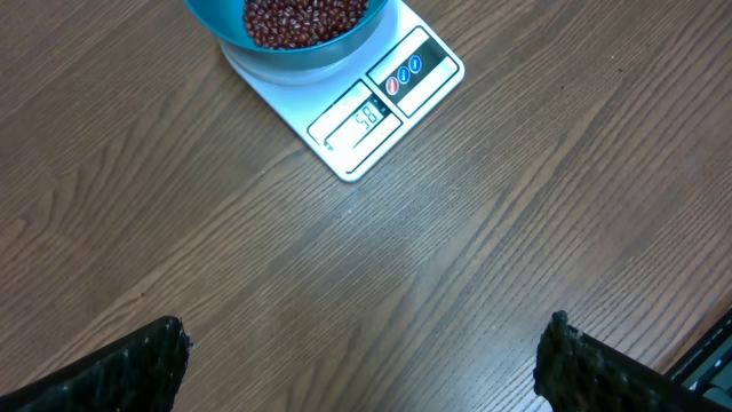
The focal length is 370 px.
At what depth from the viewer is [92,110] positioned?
357mm

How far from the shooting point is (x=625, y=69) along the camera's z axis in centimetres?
34.6

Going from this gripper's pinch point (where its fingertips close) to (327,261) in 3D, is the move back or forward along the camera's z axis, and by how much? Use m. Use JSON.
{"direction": "forward", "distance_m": 0.238}

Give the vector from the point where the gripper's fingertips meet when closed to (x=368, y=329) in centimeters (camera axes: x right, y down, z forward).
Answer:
(0.2, 7.3, 23.0)

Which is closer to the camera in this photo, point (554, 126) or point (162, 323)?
point (162, 323)

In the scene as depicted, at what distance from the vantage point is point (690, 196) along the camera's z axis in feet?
1.085

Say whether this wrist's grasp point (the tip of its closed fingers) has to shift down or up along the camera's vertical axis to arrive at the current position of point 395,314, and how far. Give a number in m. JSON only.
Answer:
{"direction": "down", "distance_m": 0.060}

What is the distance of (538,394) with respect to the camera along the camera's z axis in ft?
1.035

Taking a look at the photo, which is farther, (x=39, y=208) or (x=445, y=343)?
(x=39, y=208)

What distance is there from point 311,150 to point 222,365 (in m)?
0.207

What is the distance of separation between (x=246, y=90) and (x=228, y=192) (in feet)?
0.326

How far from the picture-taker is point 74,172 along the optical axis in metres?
0.350

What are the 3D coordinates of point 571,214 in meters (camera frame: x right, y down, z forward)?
(0.183, 0.007, 0.332)

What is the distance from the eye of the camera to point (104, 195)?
0.347m

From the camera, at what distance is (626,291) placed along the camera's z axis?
12.71 inches

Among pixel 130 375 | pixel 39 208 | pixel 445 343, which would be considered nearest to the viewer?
pixel 130 375

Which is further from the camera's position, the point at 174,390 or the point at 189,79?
the point at 189,79

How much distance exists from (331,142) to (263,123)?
2.89 inches

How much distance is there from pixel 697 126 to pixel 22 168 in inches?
24.99

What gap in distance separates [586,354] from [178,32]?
0.421 m

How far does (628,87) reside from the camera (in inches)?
13.54

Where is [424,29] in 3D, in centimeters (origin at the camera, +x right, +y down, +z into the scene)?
(5.2, -16.1, 33.4)

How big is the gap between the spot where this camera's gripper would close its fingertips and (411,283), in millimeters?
240

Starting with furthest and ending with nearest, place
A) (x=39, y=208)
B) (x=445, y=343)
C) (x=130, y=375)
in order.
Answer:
(x=39, y=208), (x=445, y=343), (x=130, y=375)

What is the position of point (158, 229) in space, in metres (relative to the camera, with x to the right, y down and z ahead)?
(-0.193, 0.021, 0.341)

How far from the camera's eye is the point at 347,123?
32.8 cm

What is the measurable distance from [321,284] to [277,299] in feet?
0.137
